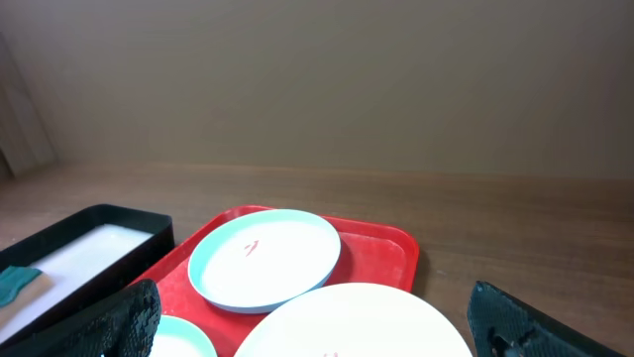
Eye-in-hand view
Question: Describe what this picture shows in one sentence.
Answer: White plates, at least two with pale blue rims, sit in and around a red tray on a brown wooden surface, with a black-edged container holding a teal item to the left and dark gripper fingers at the bottom edges.

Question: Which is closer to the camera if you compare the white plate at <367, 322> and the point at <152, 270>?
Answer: the white plate at <367, 322>

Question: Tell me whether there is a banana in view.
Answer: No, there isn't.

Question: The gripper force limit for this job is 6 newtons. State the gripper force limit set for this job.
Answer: 6 newtons

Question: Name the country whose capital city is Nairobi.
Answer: Nairobi is the capital of Kenya.

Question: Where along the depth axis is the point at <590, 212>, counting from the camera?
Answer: 430 millimetres

